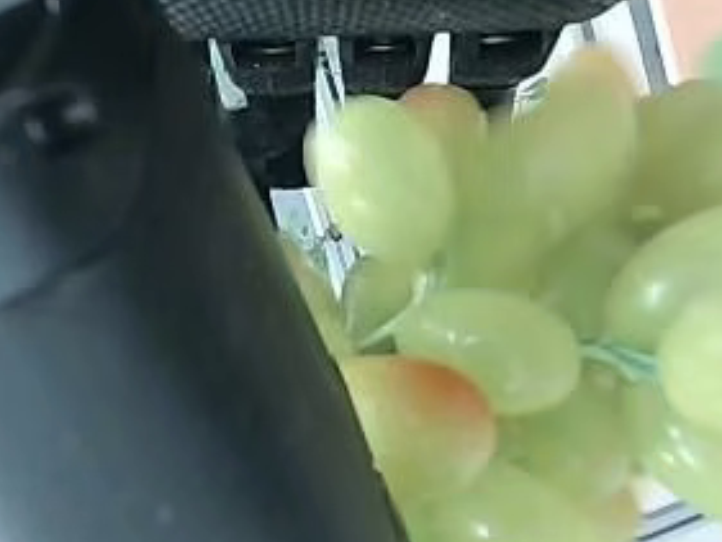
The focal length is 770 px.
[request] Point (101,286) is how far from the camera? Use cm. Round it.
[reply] 6 cm
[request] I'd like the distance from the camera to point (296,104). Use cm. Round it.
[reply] 14 cm
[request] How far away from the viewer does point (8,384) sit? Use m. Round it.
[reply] 0.06 m
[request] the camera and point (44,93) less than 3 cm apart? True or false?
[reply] false
